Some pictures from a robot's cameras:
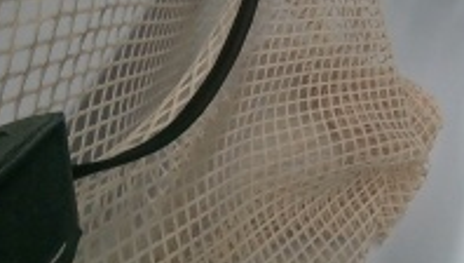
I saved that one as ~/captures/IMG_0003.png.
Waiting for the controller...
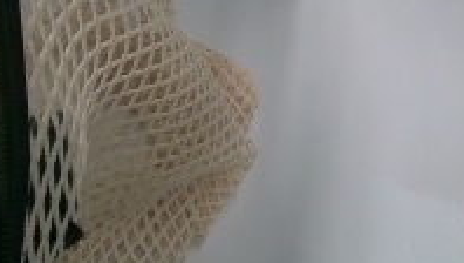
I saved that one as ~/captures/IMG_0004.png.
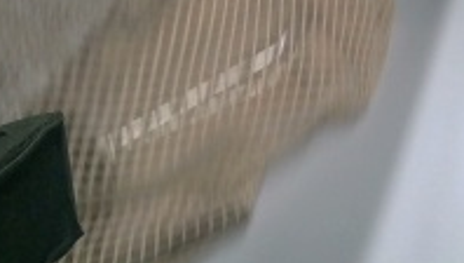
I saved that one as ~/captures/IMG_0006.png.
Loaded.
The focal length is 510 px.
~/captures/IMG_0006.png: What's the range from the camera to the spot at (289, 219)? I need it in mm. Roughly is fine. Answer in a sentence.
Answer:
It's roughly 245mm from the lens.
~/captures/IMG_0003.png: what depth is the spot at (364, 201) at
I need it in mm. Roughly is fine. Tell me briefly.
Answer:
242mm or so.
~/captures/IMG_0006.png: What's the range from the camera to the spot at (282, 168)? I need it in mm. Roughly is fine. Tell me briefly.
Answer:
263mm, roughly.
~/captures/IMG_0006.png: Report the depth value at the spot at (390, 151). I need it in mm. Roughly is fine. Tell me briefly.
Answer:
251mm.
